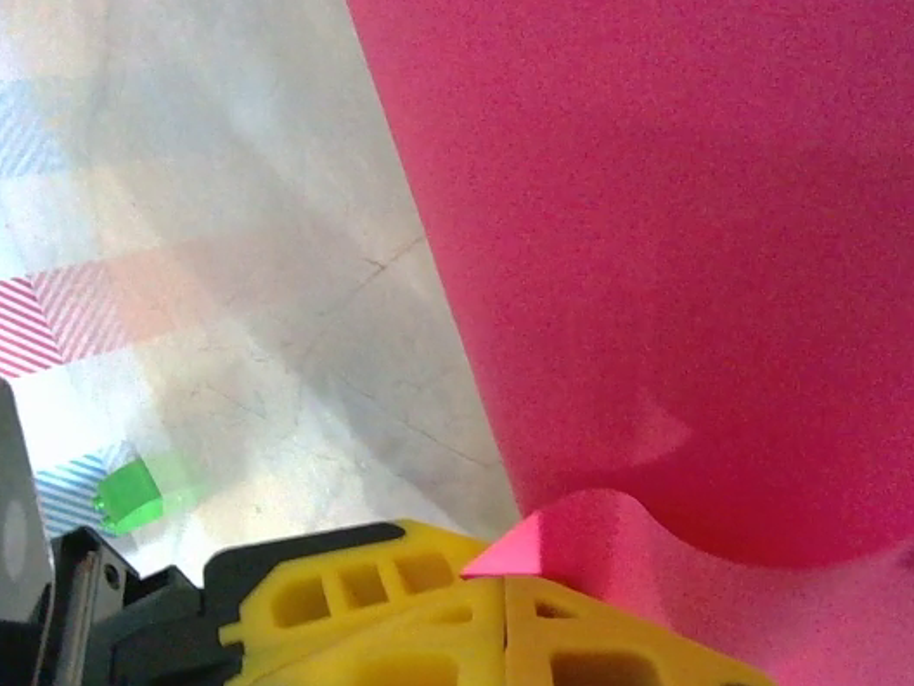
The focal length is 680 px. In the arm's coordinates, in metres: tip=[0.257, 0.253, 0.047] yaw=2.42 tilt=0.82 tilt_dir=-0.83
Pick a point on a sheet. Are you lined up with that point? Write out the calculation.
Sheet: pixel (727, 201)
Spot straight below the gripper: (660, 509)
Error right in the picture: about 0.008 m
Error up in the picture: about 0.052 m
Picture right, in the arm's axes = (cos(yaw), sin(yaw)) = (cos(2.42), sin(2.42)) = (-0.751, 0.661)
Picture up, in the arm's axes = (-sin(yaw), cos(yaw)) = (-0.661, -0.751)
Move = error right * picture right + error up * picture up = 0.008 * (-0.751, 0.661) + 0.052 * (-0.661, -0.751) = (-0.040, -0.034) m
Target = tip + move = (0.257, 0.253) + (-0.040, -0.034) = (0.217, 0.219) m
Length of the move = sqrt((-0.040)^2 + (-0.034)^2) = 0.052 m
Lined up (within 0.02 m)? 0.052 >= 0.02, so no
